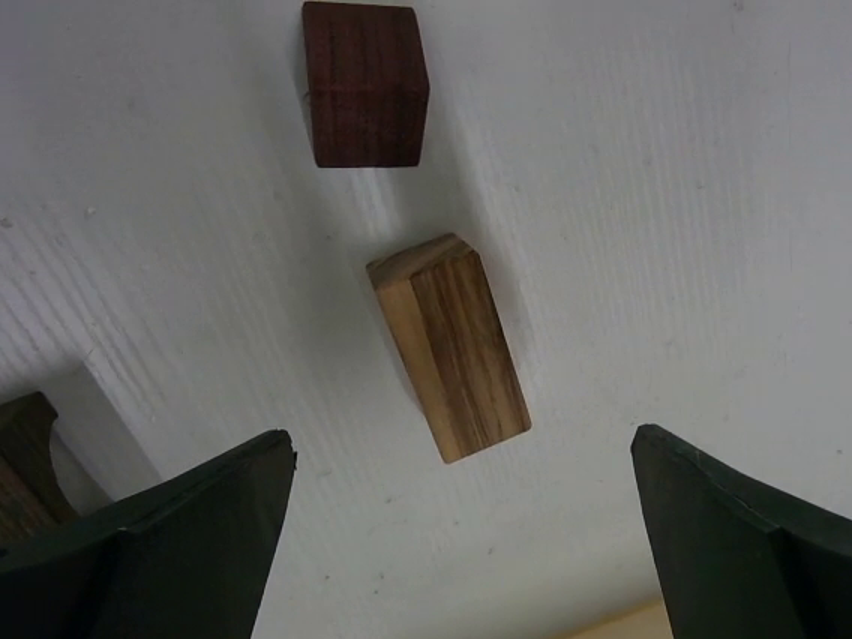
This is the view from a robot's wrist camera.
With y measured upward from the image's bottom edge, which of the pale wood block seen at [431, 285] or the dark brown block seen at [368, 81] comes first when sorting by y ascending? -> The pale wood block.
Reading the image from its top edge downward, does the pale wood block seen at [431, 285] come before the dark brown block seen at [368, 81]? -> No.
